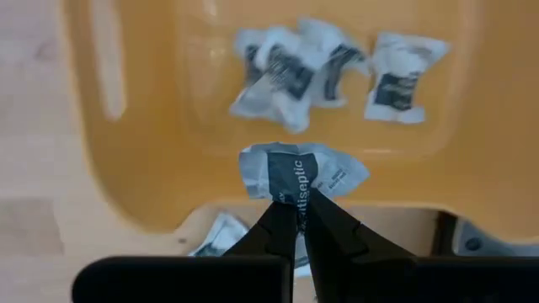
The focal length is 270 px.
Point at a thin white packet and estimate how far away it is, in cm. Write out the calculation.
Position in the image: (407, 54)
Edges: (401, 122), (412, 35)
Apparent span = sqrt((412 - 401)^2 + (122 - 35)^2) = 88 px
Real span: about 5.3 cm
Distance from the camera = focal length * real span / apparent span = 270 * 5.3 / 88 = 16.3 cm
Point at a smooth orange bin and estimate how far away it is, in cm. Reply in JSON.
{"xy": [453, 163], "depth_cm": 17.4}
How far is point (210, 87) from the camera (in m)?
0.174
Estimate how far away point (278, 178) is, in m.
0.104
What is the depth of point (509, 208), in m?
0.130
